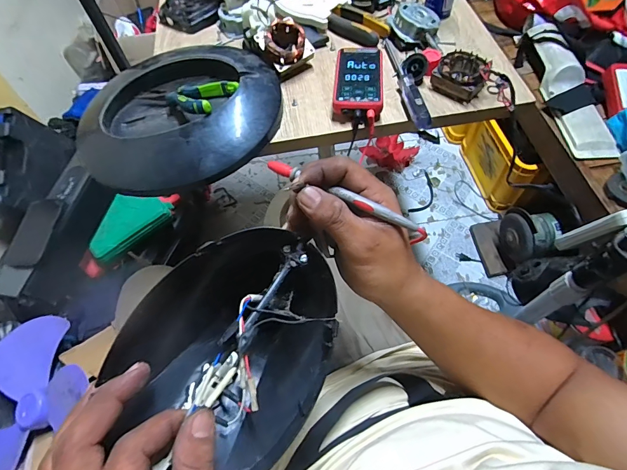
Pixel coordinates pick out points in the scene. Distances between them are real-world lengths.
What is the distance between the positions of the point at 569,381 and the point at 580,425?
4.6 cm

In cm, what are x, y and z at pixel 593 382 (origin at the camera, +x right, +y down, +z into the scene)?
(25.8, 13.5, 31.9)

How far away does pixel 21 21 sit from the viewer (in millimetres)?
1413

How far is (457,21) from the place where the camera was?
64.4 centimetres

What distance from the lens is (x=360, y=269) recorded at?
0.928 feet

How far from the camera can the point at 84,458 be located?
0.224 metres

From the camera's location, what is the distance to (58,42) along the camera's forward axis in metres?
1.589

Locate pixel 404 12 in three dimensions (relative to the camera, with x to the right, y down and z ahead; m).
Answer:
(0.157, -0.380, 0.601)

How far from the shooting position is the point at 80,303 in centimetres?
100.5

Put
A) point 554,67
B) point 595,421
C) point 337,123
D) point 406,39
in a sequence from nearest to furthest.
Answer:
point 595,421, point 337,123, point 406,39, point 554,67

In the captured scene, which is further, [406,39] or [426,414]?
[406,39]

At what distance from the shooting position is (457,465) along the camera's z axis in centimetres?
28.1

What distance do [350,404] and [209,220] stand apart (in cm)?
101.7

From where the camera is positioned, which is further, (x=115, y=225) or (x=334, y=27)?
(x=115, y=225)

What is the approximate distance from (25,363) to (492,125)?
1423mm

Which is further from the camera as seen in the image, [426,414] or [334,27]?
[334,27]

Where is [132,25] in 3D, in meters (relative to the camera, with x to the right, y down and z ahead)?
(-0.760, -0.893, 1.587)

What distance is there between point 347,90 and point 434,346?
1.247ft

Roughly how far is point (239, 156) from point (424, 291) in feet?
1.055

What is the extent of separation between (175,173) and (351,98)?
0.269 m

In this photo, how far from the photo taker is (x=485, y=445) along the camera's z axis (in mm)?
292

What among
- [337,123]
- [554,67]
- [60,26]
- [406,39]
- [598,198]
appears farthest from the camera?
[60,26]

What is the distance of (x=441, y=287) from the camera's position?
321mm
